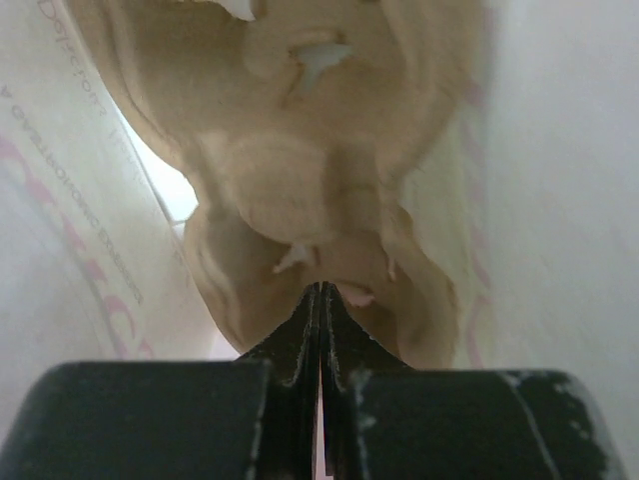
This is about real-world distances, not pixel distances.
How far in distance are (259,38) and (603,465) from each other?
0.143 m

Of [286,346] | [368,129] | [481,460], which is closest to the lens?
[481,460]

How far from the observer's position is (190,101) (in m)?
0.143

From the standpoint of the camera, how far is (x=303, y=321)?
0.102 metres

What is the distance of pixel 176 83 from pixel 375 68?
0.234 feet

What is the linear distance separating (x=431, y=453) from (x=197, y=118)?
0.142m

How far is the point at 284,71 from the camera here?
0.458 feet

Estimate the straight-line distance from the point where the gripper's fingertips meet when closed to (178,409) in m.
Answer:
0.119

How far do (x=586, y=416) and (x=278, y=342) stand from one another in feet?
0.216

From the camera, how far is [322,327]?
0.326ft

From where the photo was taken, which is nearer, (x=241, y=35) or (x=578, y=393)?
(x=578, y=393)

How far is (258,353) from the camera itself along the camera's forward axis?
83 mm

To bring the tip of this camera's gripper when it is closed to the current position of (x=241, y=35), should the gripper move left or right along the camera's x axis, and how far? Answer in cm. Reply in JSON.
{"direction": "left", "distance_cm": 2.7}

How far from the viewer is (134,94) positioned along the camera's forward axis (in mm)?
140

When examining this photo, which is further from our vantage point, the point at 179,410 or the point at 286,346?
the point at 286,346

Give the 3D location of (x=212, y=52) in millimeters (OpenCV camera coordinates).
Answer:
(-40, -67, 137)

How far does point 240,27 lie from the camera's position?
0.134 m

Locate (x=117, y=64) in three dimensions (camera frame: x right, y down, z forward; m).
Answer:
(-0.074, -0.063, 0.137)

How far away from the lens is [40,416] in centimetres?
3.1

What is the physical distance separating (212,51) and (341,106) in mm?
50

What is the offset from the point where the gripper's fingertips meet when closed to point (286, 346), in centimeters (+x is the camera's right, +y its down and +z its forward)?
(-0.7, 0.4, -6.3)

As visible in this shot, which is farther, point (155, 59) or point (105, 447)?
point (155, 59)

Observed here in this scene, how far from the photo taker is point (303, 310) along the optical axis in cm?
11.2

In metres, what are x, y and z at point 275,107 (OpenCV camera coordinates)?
(-0.018, -0.048, 0.141)

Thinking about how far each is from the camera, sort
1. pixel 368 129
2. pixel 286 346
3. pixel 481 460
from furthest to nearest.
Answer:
pixel 368 129, pixel 286 346, pixel 481 460

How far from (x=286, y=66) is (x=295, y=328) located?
0.094 metres
